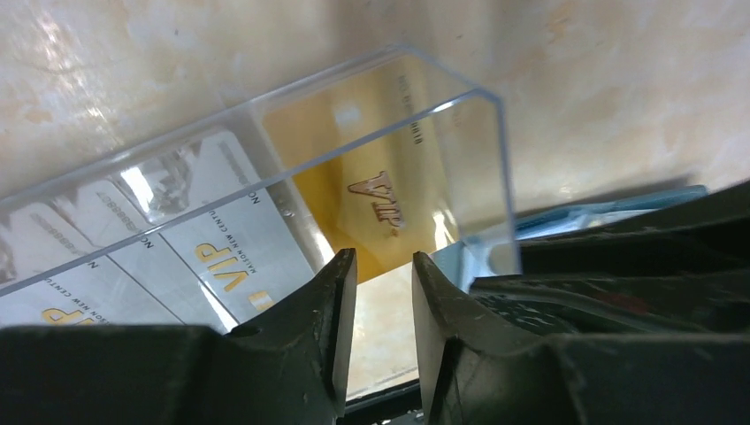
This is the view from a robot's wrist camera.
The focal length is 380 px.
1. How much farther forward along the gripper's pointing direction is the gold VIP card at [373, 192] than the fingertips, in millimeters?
20 millimeters
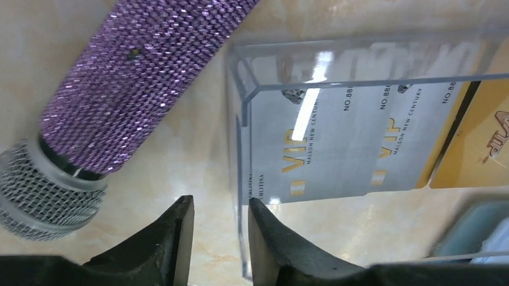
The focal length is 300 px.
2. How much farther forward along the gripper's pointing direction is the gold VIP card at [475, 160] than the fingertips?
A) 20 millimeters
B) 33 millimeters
B) 33 millimeters
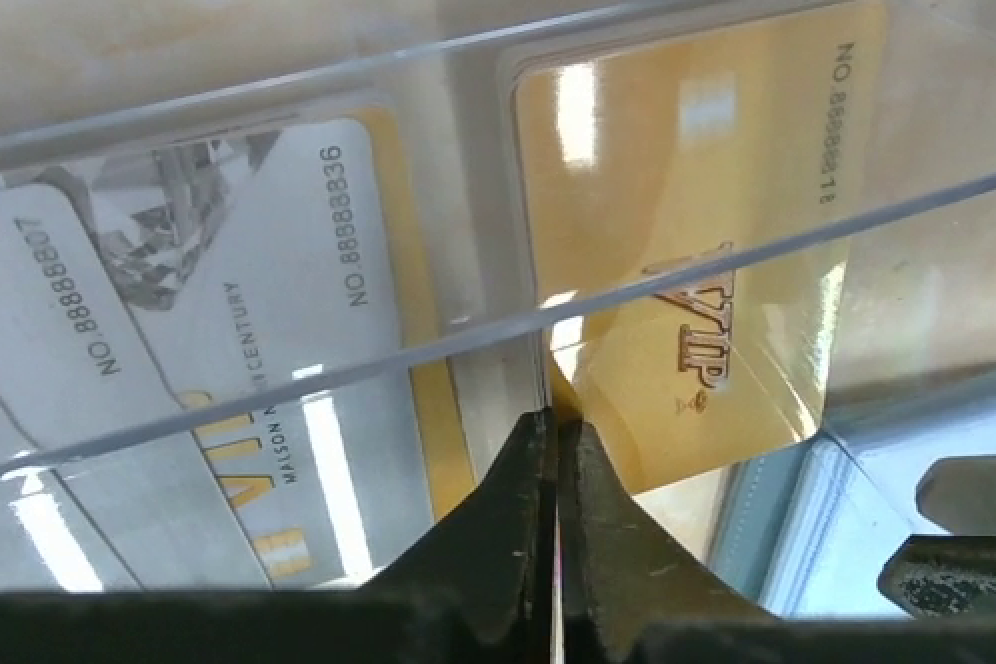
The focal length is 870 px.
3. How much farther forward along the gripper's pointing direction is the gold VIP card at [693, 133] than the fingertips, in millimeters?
20 millimeters
